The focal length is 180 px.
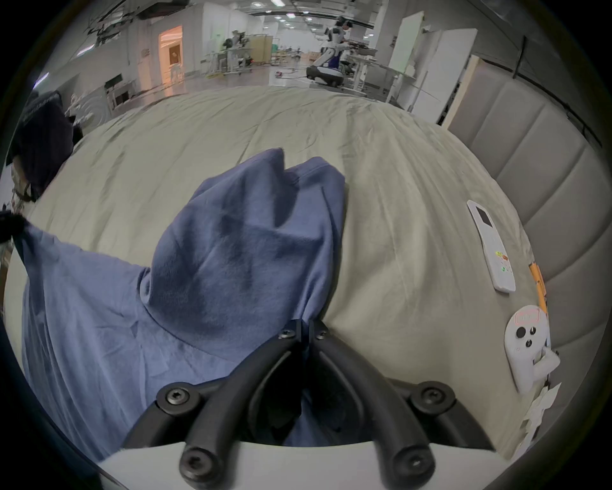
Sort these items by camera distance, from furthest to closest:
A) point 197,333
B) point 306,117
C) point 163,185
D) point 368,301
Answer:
point 306,117
point 163,185
point 368,301
point 197,333

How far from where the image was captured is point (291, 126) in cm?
23.3

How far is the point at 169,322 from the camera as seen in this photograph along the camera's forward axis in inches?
3.47

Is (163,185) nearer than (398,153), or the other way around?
(163,185)

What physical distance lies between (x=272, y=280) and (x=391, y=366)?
9.8cm

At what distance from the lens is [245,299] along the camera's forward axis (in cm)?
10.4

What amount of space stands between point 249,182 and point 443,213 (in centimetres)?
21.5

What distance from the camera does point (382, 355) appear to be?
0.319 ft

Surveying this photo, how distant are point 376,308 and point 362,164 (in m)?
0.17

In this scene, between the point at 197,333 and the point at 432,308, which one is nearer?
the point at 197,333

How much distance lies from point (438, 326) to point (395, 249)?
2.94 inches

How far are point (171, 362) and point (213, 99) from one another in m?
0.51

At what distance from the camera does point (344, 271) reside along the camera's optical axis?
125 mm

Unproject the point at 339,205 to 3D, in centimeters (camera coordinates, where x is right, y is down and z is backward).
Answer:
(2.8, -3.3, -14.5)

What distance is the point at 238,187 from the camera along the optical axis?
12.2 cm

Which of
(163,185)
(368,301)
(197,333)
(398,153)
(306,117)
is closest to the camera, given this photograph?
(197,333)

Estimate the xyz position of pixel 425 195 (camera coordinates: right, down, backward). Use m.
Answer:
(0.148, -0.062, -0.187)

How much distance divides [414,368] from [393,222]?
12.4cm

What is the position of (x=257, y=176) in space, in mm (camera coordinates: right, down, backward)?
(-37, -52, -127)

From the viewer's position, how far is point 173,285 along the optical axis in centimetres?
9.3

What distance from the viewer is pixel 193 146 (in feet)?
0.62

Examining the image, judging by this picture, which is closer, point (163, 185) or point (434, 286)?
point (434, 286)

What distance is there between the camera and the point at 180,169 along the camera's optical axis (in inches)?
6.36
